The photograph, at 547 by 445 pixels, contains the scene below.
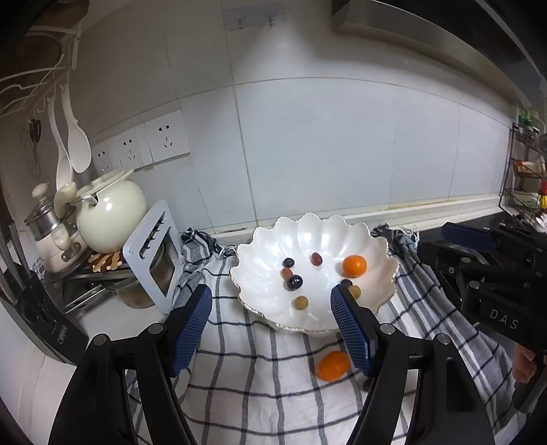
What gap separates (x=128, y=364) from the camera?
0.195 feet

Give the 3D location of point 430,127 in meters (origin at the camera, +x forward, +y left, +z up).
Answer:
(0.359, -0.397, 0.261)

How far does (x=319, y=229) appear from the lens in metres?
0.45

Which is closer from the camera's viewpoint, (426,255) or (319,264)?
(426,255)

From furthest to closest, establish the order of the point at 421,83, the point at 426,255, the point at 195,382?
the point at 421,83 > the point at 195,382 > the point at 426,255

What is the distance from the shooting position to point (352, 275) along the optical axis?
35.4 cm

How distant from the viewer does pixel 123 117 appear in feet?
1.01

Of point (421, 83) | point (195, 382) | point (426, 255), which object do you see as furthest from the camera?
point (421, 83)

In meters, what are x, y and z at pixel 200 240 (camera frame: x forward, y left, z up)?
(0.434, 0.151, -0.017)

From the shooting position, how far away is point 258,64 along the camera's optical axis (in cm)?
29.2

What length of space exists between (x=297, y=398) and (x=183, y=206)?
1.399ft

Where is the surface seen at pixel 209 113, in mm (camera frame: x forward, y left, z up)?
(337, 116, 224)

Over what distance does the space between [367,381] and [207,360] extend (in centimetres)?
23.5

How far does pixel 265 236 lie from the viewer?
0.43 meters

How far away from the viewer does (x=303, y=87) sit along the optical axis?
322 mm

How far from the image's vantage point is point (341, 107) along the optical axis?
0.35 metres

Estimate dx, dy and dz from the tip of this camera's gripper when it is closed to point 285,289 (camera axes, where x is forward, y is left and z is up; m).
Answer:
(0.236, -0.026, -0.067)

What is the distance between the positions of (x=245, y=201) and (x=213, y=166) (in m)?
0.10

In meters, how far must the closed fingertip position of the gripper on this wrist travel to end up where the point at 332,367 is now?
0.17

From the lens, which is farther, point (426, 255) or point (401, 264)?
point (401, 264)

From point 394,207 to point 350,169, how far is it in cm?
17.8

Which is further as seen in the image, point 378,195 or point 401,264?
point 378,195

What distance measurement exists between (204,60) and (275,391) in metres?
0.55

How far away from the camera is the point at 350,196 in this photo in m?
0.46

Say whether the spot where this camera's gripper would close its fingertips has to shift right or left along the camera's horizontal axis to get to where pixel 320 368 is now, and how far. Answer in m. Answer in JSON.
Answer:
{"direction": "right", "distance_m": 0.063}

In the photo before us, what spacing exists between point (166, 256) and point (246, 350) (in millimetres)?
261

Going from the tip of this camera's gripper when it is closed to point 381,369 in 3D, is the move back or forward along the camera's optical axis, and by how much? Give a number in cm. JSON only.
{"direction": "back", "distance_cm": 7.8}
